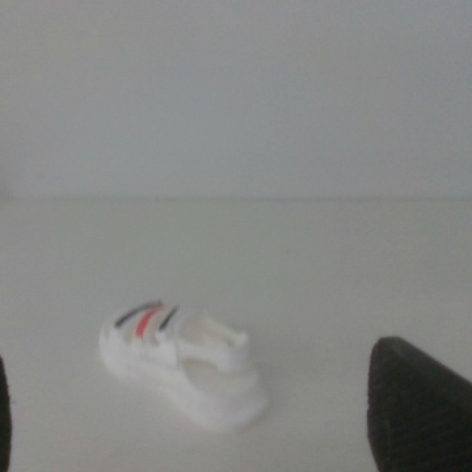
Input: Locate the shoe with one point. Write 'unknown' for anything that's not in the picture.
Output: <184, 365>
